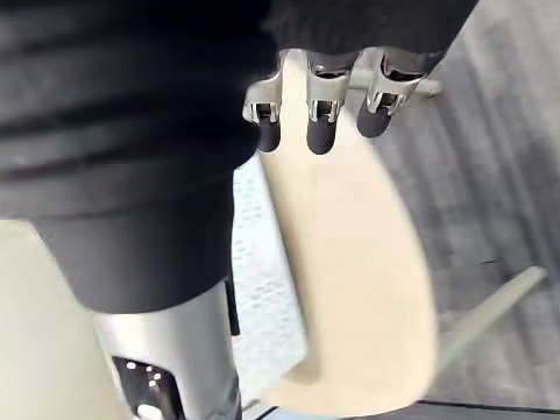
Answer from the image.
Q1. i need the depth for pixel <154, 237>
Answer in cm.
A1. 6 cm

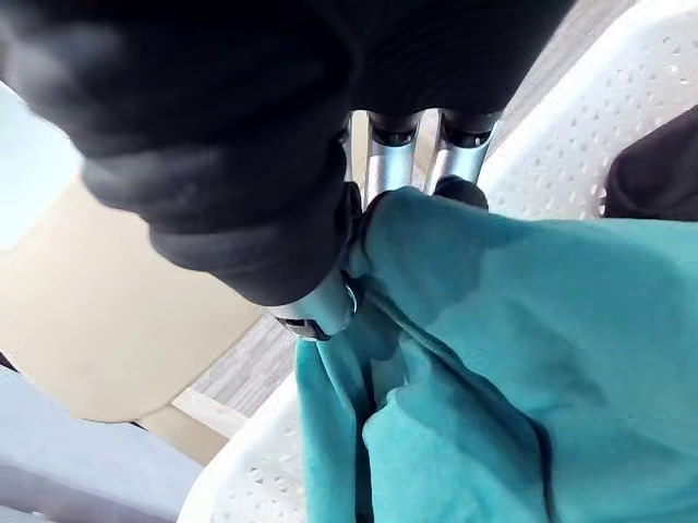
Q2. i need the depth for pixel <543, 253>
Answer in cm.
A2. 8 cm

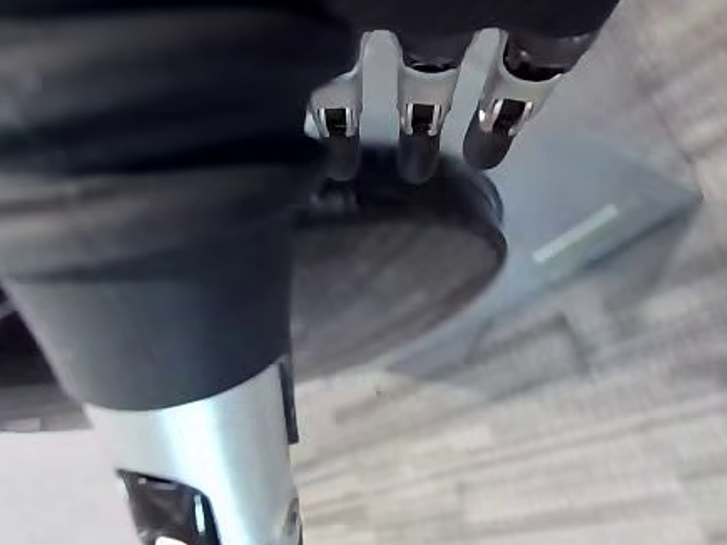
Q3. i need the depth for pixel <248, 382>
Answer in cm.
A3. 10 cm

